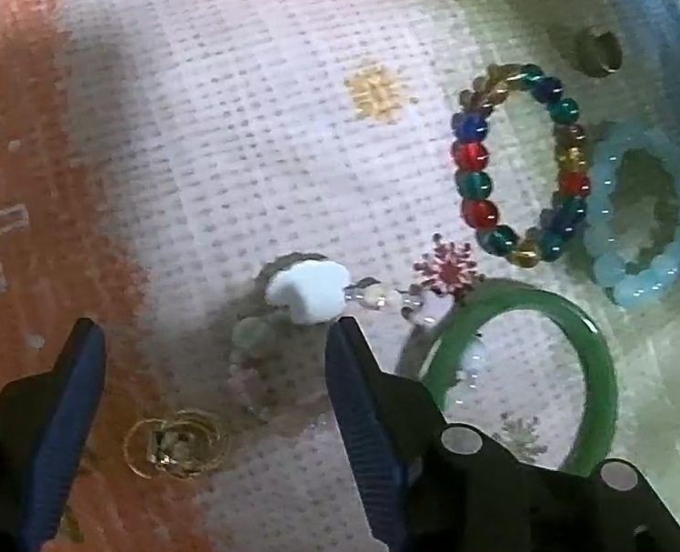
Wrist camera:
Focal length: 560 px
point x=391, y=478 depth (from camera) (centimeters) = 8.0
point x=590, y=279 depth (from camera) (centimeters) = 18.2
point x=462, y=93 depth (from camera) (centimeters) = 18.0
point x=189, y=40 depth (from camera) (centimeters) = 15.8
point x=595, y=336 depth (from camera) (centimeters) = 17.7
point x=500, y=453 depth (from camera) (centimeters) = 8.2
